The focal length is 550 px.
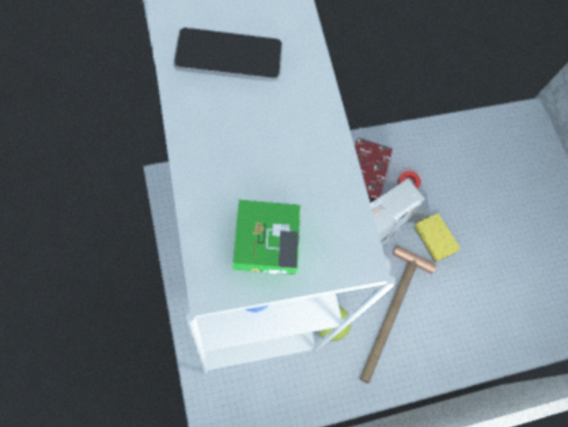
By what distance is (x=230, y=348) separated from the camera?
1276 millimetres

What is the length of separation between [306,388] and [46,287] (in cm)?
137.6

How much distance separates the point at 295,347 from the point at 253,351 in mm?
99

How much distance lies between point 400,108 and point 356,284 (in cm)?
213.9

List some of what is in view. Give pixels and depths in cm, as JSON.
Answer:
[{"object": "hammer", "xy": [394, 306], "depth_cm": 133.5}, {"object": "box", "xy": [267, 237], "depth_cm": 68.2}, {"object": "phone", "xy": [228, 55], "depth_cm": 80.1}, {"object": "sponge", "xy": [436, 237], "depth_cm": 141.2}]

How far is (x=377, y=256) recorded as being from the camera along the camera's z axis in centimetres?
71.9

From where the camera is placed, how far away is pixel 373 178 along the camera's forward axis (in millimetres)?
1417

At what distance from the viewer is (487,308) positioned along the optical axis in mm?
1384

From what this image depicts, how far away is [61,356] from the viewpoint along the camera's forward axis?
211.9cm

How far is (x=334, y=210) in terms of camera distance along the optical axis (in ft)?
2.417

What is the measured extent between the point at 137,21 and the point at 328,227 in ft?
7.748

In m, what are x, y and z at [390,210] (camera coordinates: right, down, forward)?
(0.218, -0.007, 1.119)

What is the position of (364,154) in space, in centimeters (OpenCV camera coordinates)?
(21.3, -15.6, 144.1)

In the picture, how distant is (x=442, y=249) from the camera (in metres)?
1.401

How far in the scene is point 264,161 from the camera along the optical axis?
753 millimetres
